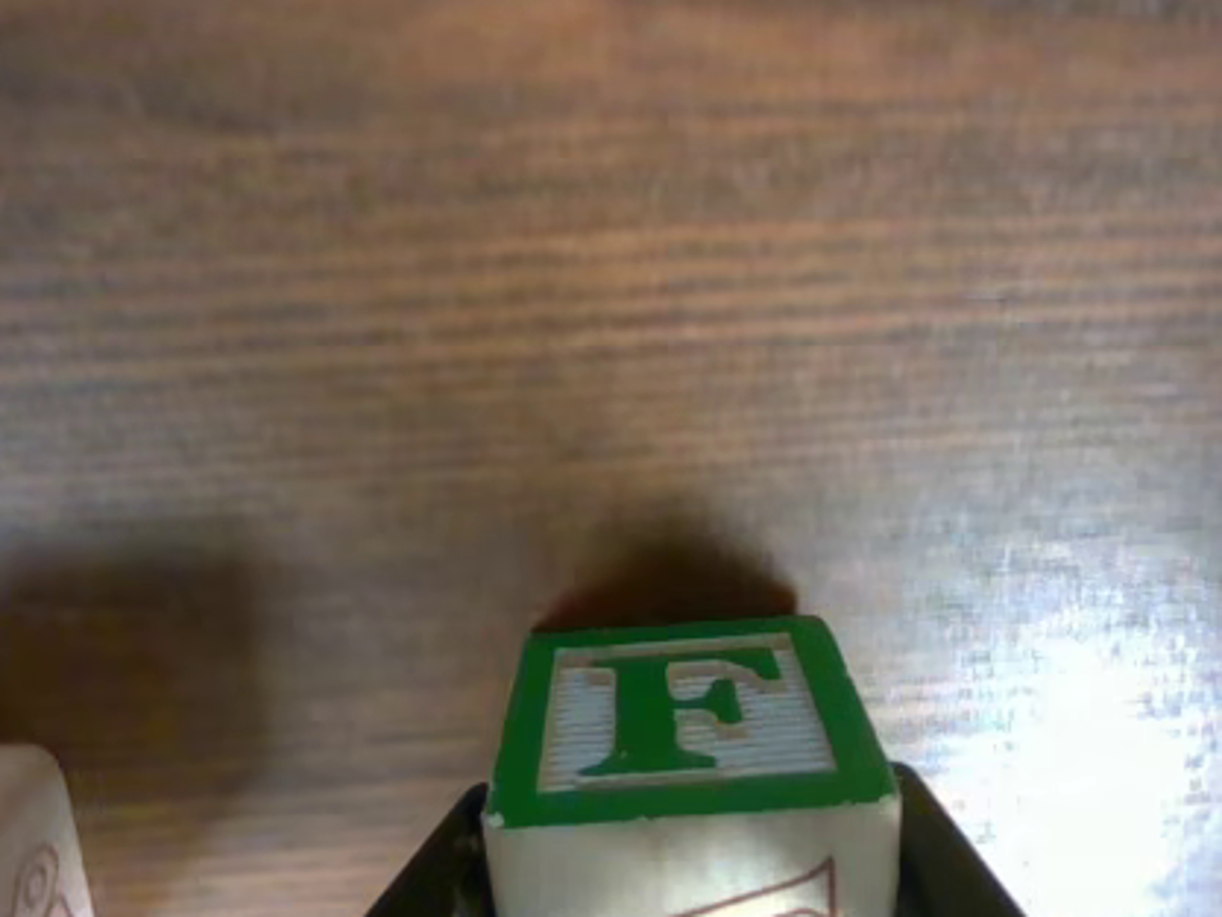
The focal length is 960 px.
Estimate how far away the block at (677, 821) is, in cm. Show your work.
Actual size ~ 3.0 cm
Edges: (484, 821), (898, 821)
Size in pixels = 898 - 484 = 414 px
Distance from the camera = focal length * actual size / size in pixels = 960 * 3.0 / 414 = 7.0 cm
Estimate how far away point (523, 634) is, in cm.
9.5
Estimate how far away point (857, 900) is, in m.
0.07
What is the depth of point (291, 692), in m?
0.09
